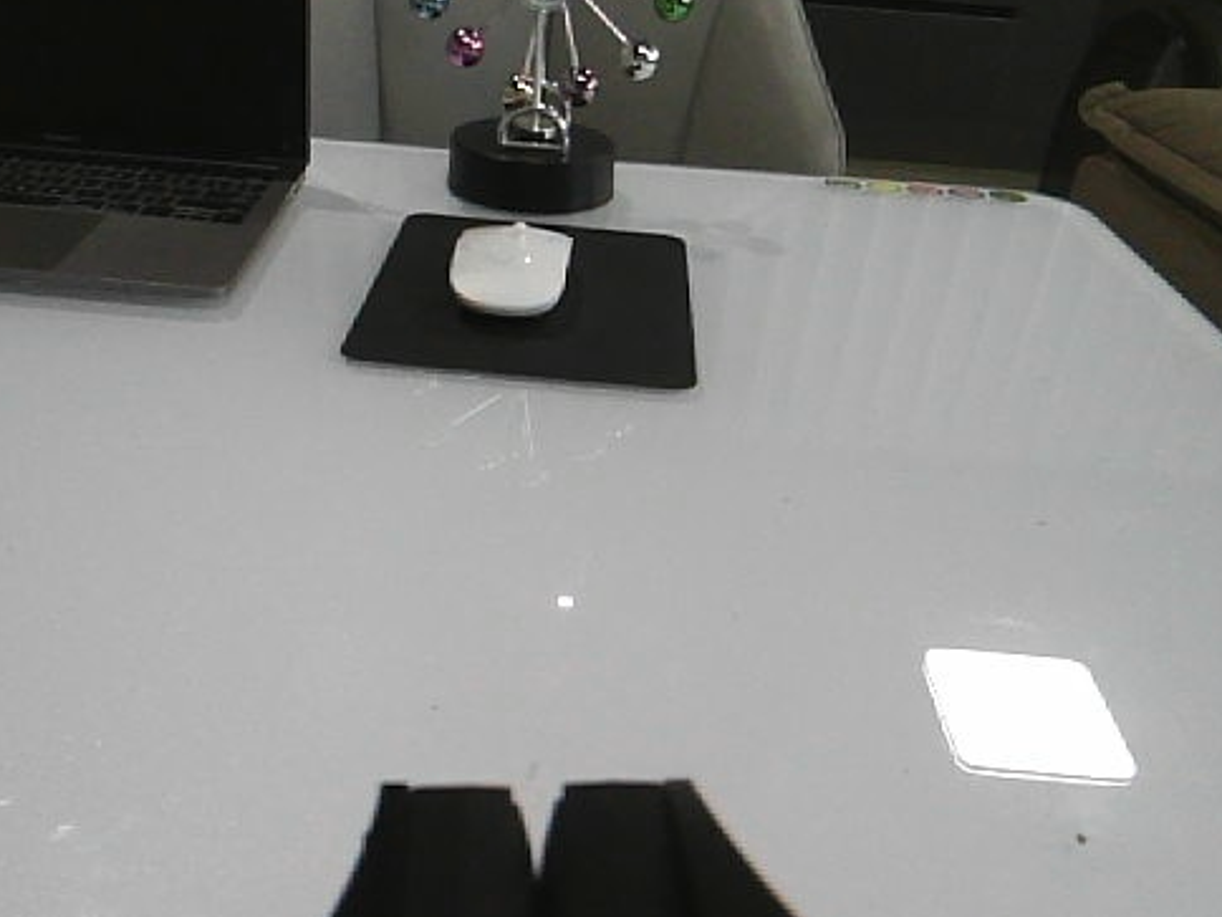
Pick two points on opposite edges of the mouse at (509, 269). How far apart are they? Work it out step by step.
Physical size ≈ 5.6 cm
Edge pixels: (454, 258), (563, 280)
Size in pixels = sqrt((563 - 454)^2 + (280 - 258)^2) = 111 px
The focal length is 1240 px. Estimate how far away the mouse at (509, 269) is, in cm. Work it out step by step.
Depth = focal length * physical size / size in pixels = 1240 * 5.6 / 111 = 62.6 cm
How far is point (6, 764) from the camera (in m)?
0.337
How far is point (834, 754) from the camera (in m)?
0.362
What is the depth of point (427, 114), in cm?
98.7
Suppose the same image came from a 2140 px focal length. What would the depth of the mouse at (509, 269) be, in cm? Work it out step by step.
Depth = focal length * physical size / size in pixels = 2140 * 5.6 / 111 = 108.0 cm
